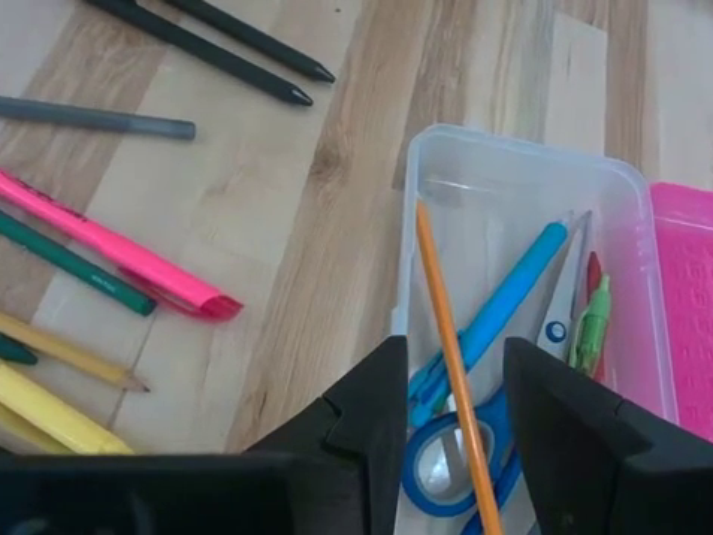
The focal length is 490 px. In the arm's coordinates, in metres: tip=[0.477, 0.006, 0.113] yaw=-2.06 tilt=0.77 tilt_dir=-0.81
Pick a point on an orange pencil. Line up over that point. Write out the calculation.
Orange pencil: pixel (452, 350)
Going straight down, the gripper lands at: (354, 403)
Offset right in the picture: about 0.041 m
Offset up in the picture: about 0.024 m
Picture right, in the arm's axes = (cos(yaw), sin(yaw)) = (cos(-2.06), sin(-2.06)) = (-0.470, -0.883)
Picture up, in the arm's axes = (-sin(yaw), cos(yaw)) = (0.883, -0.470)
Move = offset right * picture right + offset up * picture up = 0.041 * (-0.470, -0.883) + 0.024 * (0.883, -0.470) = (0.002, -0.047) m
New position = tip + move = (0.477, 0.006) + (0.002, -0.047) = (0.479, -0.041) m
Length of the move = sqrt(0.002^2 + (-0.047)^2) = 0.047 m
Lined up before moving (within 0.02 m)? 0.047 >= 0.02, so no
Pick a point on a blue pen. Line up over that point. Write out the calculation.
Blue pen: pixel (507, 305)
Going straight down, the gripper lands at: (354, 403)
Offset right in the picture: about 0.072 m
Offset up in the picture: about 0.048 m
Picture right, in the arm's axes = (cos(yaw), sin(yaw)) = (cos(-2.06), sin(-2.06)) = (-0.470, -0.883)
Picture up, in the arm's axes = (-sin(yaw), cos(yaw)) = (0.883, -0.470)
Move = offset right * picture right + offset up * picture up = 0.072 * (-0.470, -0.883) + 0.048 * (0.883, -0.470) = (0.009, -0.086) m
New position = tip + move = (0.477, 0.006) + (0.009, -0.086) = (0.486, -0.080) m
Length of the move = sqrt(0.009^2 + (-0.086)^2) = 0.086 m
Lined up before moving (within 0.02 m)? 0.086 >= 0.02, so no
